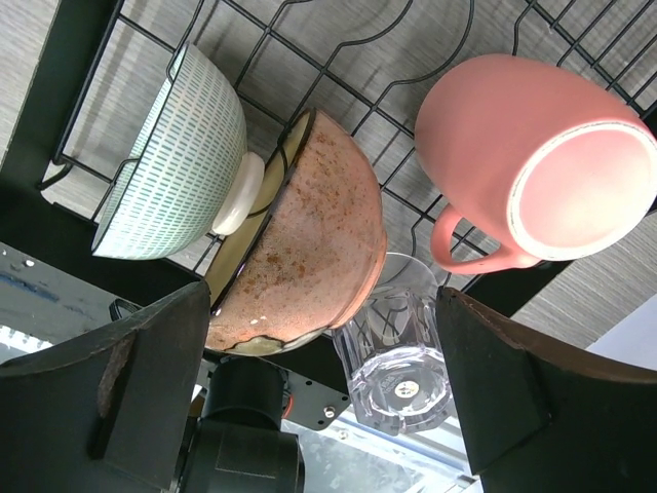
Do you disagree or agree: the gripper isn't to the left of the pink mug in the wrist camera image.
disagree
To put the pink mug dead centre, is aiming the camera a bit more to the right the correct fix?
yes
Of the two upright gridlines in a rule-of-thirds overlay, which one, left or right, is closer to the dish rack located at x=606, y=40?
right
